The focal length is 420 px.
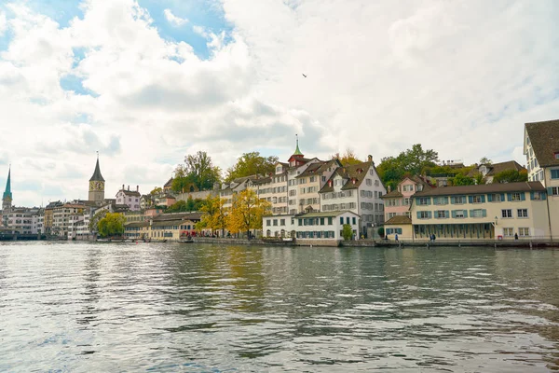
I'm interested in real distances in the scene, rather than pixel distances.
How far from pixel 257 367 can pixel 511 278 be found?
21.3m

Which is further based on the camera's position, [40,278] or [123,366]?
[40,278]

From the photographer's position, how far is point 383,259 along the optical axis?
4262 cm

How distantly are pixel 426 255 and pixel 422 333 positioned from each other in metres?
35.9

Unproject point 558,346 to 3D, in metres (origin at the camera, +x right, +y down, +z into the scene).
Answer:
(7.54, 4.32, 11.48)

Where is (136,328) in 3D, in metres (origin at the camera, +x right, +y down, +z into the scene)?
(-4.92, 4.89, 14.61)

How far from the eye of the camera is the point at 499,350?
11.2m

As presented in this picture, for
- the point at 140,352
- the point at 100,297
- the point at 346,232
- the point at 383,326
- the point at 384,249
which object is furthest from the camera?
the point at 346,232

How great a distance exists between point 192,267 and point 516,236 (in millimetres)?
45153

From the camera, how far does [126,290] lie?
78.7 ft

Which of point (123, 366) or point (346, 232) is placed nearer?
point (123, 366)

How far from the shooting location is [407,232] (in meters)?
71.7

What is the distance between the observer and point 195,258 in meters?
49.7

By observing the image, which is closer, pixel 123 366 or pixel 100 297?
pixel 123 366

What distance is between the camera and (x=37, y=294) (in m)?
22.8

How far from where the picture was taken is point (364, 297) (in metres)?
20.0

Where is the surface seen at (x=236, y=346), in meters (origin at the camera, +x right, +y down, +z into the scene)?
(-1.23, 4.53, 12.05)

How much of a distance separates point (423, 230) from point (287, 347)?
2512 inches

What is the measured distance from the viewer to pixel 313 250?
65.1m

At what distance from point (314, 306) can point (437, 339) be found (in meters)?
6.33

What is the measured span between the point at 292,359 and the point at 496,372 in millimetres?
4736

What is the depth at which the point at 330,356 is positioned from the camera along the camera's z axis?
36.1 ft

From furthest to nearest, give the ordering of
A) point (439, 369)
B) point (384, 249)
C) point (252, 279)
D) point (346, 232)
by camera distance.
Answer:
point (346, 232) > point (384, 249) > point (252, 279) > point (439, 369)
